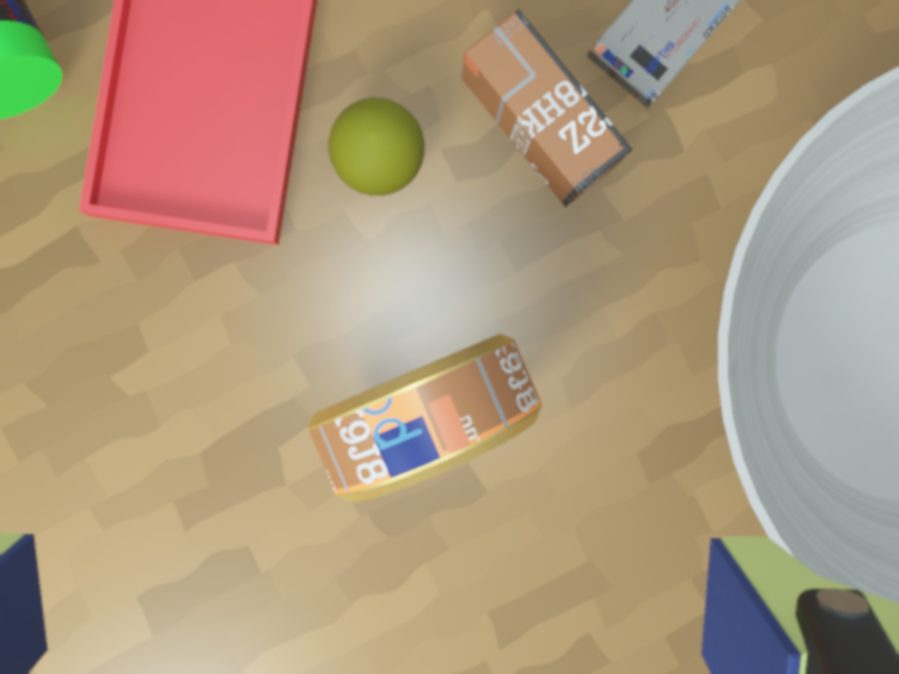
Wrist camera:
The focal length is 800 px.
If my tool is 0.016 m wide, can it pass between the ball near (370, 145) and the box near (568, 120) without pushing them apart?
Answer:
yes
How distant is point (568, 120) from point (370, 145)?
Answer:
0.080 m
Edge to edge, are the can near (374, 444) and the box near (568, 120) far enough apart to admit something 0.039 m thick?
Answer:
yes
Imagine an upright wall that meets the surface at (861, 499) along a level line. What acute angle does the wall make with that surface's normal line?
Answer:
53°
